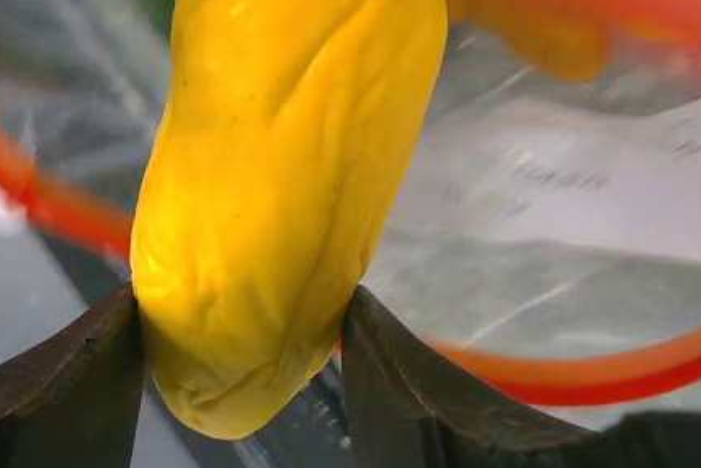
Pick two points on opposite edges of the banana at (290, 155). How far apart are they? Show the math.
Physical span: about 4.1 cm
Endpoints: (163, 116), (397, 189)
Span in the image = sqrt((397 - 163)^2 + (189 - 116)^2) = 245 px
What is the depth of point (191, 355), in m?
0.12
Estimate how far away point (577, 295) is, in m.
0.25
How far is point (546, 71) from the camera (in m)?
0.23
